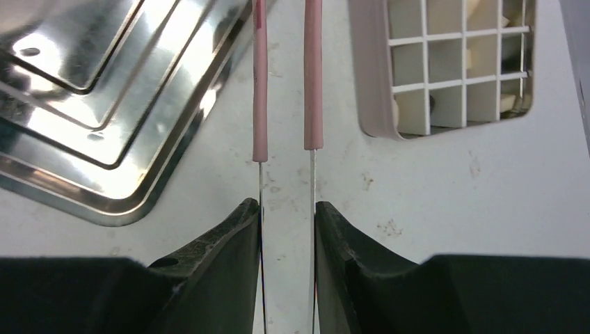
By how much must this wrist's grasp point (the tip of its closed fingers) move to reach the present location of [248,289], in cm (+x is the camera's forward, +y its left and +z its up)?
(-5.9, 1.0, -1.9)

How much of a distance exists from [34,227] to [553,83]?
613 millimetres

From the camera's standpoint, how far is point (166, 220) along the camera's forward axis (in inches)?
10.79

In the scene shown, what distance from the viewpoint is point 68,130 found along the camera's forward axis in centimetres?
23.7

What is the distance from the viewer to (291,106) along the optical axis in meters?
0.295

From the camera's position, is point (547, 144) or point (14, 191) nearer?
point (14, 191)

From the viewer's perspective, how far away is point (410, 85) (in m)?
0.275

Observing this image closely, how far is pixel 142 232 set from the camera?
26.9cm

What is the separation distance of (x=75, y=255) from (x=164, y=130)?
0.427 ft

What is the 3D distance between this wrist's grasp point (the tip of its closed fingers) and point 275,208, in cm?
16.0

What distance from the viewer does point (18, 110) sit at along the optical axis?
22.5 cm

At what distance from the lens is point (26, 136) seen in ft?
0.751

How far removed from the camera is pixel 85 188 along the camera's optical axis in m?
0.247

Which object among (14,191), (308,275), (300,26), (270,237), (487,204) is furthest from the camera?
(487,204)

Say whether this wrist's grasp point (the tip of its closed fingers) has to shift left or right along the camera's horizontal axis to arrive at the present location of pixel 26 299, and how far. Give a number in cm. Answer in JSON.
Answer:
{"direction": "left", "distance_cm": 2.4}

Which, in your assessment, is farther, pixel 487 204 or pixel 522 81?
pixel 487 204

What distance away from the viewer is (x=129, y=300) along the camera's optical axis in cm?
3.2

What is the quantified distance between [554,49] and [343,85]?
12.69 inches

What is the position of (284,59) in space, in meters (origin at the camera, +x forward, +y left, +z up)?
(0.284, 0.008, 0.101)

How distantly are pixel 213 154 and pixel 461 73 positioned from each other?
250 millimetres

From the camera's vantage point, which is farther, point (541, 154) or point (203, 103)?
point (541, 154)

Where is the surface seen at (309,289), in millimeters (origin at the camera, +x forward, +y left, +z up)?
(335, -19, -136)

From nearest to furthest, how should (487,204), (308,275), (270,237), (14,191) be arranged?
(14,191) < (270,237) < (308,275) < (487,204)

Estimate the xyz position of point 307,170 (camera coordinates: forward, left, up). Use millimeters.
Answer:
(311, -15, -4)

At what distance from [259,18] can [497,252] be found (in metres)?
0.469

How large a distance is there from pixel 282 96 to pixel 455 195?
259 mm

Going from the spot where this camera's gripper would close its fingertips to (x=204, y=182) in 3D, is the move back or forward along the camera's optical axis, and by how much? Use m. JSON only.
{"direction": "forward", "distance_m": 0.130}
